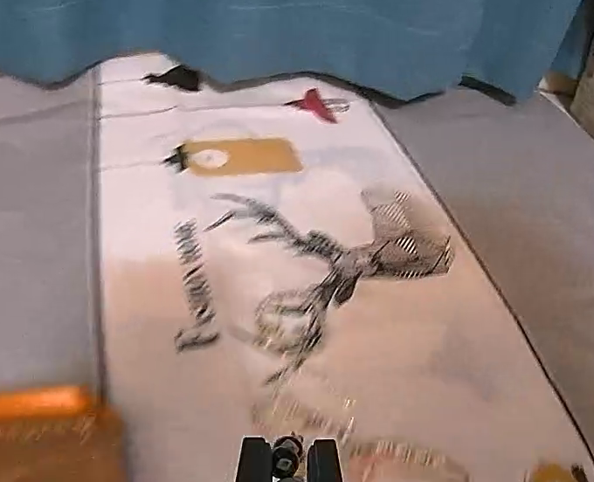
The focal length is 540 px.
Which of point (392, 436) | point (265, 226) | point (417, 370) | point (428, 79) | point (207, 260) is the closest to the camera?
point (392, 436)

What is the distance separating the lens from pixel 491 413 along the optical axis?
346 mm

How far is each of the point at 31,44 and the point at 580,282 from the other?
2.040 feet

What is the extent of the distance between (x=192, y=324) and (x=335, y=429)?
122 mm

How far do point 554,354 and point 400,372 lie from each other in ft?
0.465

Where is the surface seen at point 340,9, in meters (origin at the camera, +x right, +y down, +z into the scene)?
(0.048, -0.260, 0.561)

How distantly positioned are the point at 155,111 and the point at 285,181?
0.176 meters

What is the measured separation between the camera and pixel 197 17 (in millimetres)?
553

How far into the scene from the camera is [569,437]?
0.338 metres

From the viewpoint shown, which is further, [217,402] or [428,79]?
[428,79]

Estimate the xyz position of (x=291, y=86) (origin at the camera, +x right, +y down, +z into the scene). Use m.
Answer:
(-0.007, -0.191, 0.642)

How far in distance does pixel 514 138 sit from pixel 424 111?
123 millimetres

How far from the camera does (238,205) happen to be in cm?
46.5

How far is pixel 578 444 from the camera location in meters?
0.335

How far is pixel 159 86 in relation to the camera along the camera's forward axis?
23.55 inches

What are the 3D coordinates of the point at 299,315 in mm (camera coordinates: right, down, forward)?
(2, 54, 384)

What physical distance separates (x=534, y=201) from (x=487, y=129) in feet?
0.466

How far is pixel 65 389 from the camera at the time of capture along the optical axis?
0.973 ft

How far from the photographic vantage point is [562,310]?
434 millimetres

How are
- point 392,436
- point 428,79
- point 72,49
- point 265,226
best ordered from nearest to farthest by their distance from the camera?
point 392,436 < point 265,226 < point 72,49 < point 428,79

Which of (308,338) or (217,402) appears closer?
(217,402)

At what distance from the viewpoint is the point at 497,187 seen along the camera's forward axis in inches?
21.98

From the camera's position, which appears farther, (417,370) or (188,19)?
(188,19)
